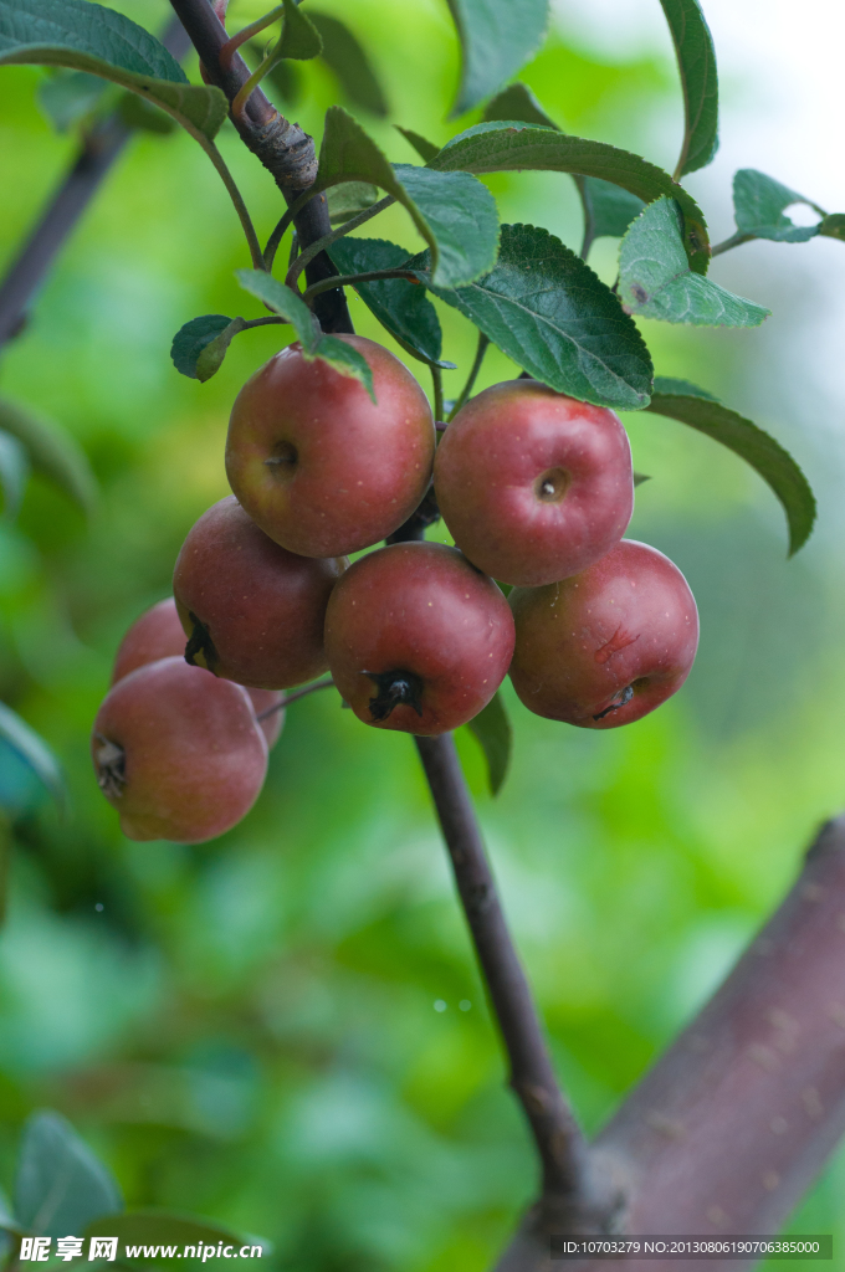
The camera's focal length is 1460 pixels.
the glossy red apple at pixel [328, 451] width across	49 mm
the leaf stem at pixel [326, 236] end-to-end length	32 mm
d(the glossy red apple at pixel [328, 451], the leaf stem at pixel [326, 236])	50 mm
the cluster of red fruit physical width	138 mm
